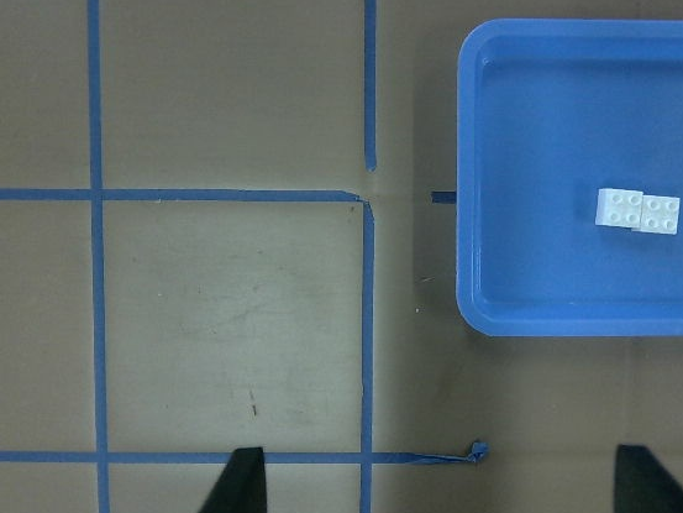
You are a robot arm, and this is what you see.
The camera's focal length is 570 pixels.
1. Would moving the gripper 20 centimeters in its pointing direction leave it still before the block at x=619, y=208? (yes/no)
yes
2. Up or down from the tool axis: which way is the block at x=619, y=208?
up
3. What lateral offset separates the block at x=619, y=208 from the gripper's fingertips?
7.0 inches to the right
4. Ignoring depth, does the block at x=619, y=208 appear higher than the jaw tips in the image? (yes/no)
yes
